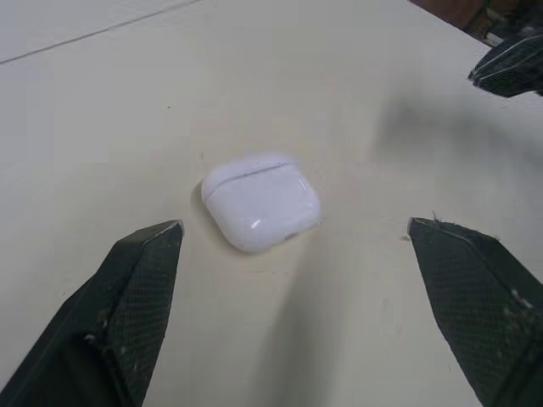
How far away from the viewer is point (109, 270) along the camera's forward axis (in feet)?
0.219

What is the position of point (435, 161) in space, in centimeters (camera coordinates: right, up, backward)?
(12.2, 3.1, -24.9)

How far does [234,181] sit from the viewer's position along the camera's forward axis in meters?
0.157

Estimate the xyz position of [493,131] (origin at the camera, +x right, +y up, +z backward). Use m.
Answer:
(0.206, 0.067, -0.308)

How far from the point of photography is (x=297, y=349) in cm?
13.4

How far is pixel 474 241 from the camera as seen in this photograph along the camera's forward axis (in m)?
0.074

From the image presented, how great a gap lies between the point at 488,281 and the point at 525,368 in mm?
16

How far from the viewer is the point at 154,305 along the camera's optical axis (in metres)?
0.074

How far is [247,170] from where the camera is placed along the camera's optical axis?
0.535 ft

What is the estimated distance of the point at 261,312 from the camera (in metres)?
0.137

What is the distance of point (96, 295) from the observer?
6.2cm

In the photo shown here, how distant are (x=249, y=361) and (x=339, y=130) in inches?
6.49

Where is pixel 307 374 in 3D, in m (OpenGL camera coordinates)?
(0.013, -0.067, -0.129)

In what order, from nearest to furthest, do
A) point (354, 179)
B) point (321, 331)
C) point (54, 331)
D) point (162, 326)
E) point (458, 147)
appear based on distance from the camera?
point (54, 331)
point (162, 326)
point (321, 331)
point (354, 179)
point (458, 147)

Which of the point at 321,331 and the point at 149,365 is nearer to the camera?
the point at 149,365

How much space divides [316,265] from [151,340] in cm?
9.8

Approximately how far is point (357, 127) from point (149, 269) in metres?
0.202

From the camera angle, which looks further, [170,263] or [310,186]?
[310,186]

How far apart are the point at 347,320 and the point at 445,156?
6.84 inches

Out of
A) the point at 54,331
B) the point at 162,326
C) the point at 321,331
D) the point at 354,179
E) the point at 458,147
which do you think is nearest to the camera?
the point at 54,331

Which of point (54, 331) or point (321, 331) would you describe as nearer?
point (54, 331)

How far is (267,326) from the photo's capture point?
0.441ft

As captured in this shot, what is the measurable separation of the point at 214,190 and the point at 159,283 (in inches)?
3.10
